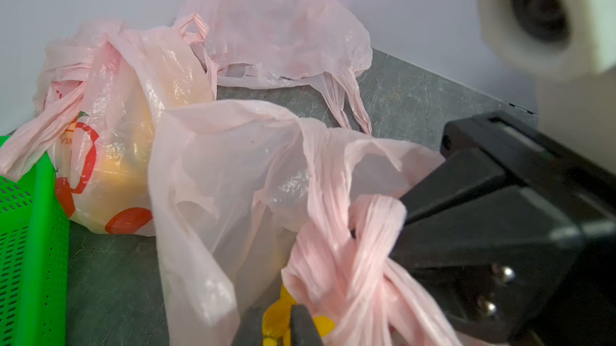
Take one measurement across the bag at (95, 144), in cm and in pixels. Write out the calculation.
True size ≈ 20.0 cm
Endpoints: (65, 212), (148, 29)
Size in pixels = √((148 - 65)² + (212 - 29)²) = 201 px
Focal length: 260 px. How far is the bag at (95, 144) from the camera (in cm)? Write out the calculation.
Distance = focal length × true size / size in pixels = 260 × 20.0 / 201 = 25.9 cm
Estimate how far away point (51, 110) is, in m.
0.25
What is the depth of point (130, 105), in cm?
26.3
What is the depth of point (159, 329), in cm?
27.0
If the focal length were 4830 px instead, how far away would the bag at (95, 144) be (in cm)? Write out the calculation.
Distance = focal length × true size / size in pixels = 4830 × 20.0 / 201 = 480.6 cm
